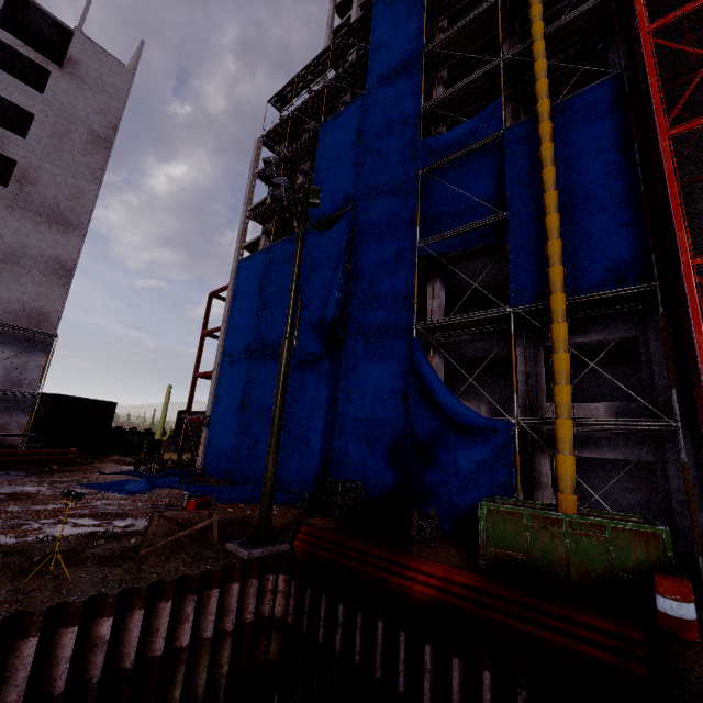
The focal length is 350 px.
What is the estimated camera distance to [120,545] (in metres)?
8.66

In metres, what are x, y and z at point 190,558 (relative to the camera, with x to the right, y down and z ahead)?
(-3.74, 4.81, 8.17)

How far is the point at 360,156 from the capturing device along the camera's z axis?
2058 centimetres

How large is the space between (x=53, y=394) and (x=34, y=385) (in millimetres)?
9706

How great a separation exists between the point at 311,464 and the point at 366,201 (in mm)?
14151

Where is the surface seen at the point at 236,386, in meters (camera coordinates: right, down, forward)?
(-7.60, 2.29, 23.28)

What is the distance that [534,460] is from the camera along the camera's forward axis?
12.6 meters

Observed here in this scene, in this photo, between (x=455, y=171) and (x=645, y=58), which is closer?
(x=645, y=58)

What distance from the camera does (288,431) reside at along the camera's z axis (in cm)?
1886

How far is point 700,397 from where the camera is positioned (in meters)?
9.41

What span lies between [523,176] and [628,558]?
12.8 meters

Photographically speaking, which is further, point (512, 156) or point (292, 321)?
point (512, 156)

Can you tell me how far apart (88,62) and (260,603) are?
131 feet

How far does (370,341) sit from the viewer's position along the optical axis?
54.5 feet

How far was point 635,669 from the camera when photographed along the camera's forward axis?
176 inches

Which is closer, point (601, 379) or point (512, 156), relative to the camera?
point (512, 156)

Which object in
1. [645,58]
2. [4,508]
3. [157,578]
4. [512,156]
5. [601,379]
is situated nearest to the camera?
[157,578]

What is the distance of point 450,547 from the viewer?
10.9 meters

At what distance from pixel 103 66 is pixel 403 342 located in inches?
1374

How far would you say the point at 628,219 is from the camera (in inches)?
431

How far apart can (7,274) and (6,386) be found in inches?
289

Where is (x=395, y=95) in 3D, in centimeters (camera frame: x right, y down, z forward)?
(251, -1448, 1984)

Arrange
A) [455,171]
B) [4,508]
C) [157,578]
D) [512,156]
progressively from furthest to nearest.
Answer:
[455,171] > [512,156] > [4,508] > [157,578]
